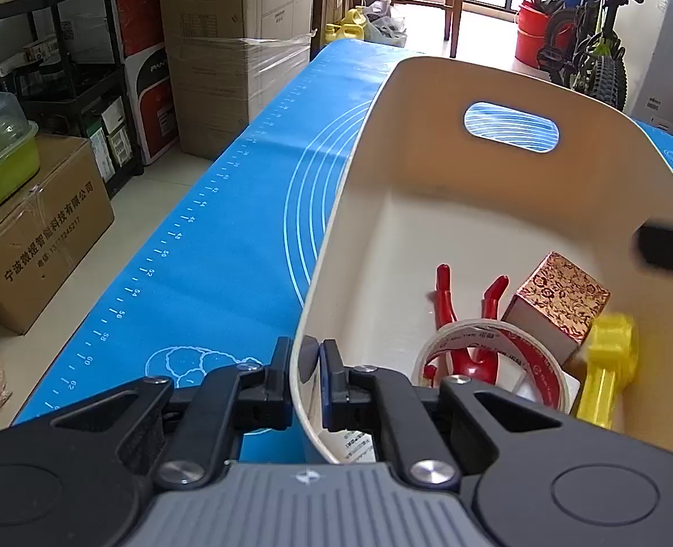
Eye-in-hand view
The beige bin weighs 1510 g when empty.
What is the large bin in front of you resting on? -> It is resting on a blue mat with white markings.
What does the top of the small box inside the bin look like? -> It has an ornate, swirling pattern in red and gold.
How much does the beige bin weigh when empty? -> 1510 g
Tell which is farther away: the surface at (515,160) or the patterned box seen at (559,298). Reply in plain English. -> Between the surface at (515,160) and the patterned box seen at (559,298), the more distant from the lens is the surface at (515,160).
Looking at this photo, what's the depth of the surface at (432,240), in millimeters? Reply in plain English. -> The distance from the camera to the surface at (432,240) is 310 mm.
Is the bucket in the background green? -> No, it's red.
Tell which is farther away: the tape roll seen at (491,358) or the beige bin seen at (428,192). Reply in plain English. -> Looking at the tape roll seen at (491,358) and the beige bin seen at (428,192), the one further back is the beige bin.
